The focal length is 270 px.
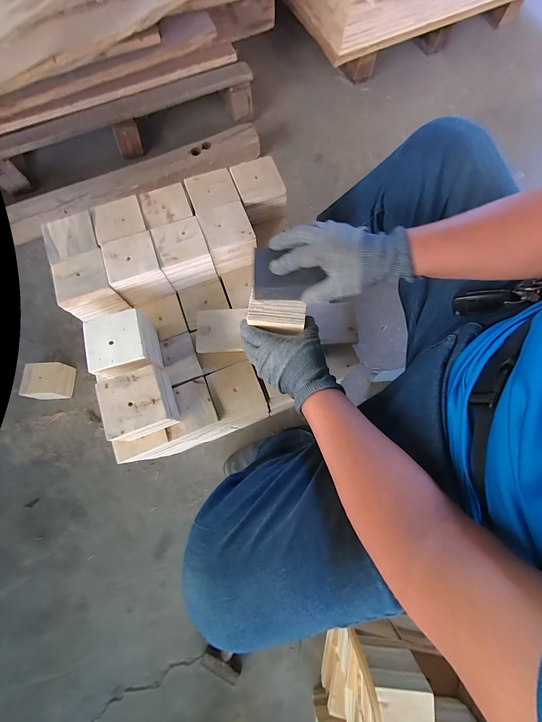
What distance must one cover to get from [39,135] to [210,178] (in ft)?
2.760

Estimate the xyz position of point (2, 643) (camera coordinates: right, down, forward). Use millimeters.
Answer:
(-696, 732, 687)

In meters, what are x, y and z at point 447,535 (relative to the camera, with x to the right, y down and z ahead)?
(0.137, 0.136, 0.206)

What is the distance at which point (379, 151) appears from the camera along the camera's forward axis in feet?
3.418

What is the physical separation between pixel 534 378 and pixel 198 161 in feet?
3.751

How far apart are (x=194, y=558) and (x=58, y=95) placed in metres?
1.192

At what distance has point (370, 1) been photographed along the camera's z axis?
804 millimetres

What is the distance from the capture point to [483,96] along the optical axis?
114.3 cm

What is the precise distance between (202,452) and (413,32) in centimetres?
169.7

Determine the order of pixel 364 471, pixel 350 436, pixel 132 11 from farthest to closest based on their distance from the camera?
pixel 132 11
pixel 350 436
pixel 364 471

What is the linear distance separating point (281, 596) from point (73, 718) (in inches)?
36.30

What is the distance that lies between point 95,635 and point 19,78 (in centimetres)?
140.7

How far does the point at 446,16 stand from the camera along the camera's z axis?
102.4cm

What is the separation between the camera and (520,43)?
3.832 feet

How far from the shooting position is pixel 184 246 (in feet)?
1.592

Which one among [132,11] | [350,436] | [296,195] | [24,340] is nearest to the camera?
[350,436]

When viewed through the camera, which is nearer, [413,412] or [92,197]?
[413,412]

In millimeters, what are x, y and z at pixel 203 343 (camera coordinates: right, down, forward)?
(-128, -33, 507)

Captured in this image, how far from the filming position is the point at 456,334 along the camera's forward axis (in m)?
0.327

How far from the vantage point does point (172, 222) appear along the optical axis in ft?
1.653

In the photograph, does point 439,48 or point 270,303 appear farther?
point 439,48

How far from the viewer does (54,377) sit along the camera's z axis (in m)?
0.762

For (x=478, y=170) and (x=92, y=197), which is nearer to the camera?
(x=478, y=170)
